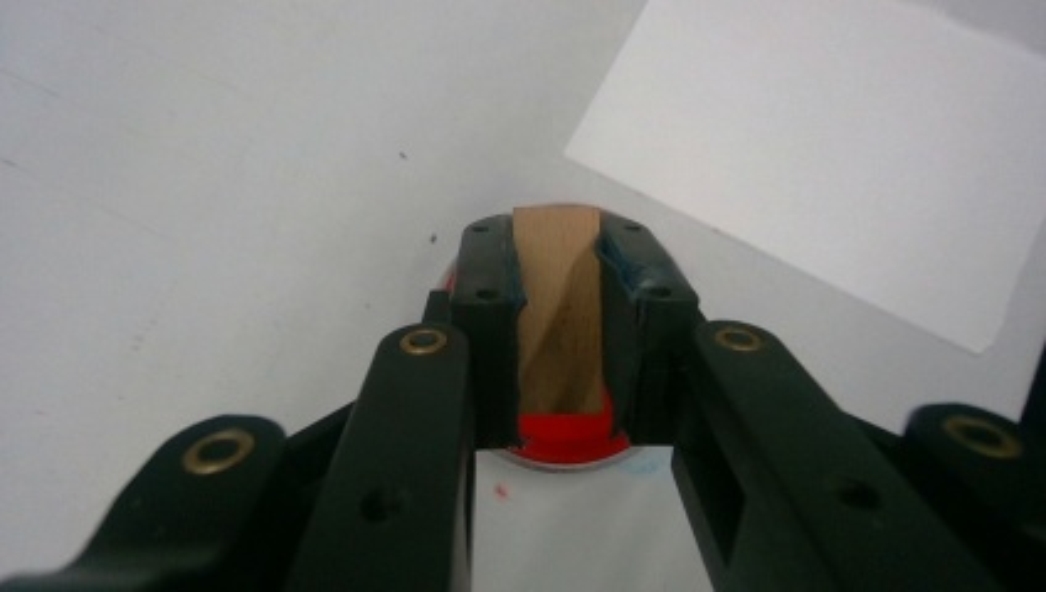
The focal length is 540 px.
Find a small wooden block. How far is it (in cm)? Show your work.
Location: (553, 228)
Edges: (555, 205), (561, 412)
Span in pixels = √((561 - 555)² + (412 - 205)²) = 207 px
True span ≈ 4.0 cm
Depth = focal length · true span / span in pixels = 540 · 4.0 / 207 = 10.4 cm
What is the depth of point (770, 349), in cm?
7.7
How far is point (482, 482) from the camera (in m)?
0.165
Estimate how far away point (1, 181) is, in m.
0.195
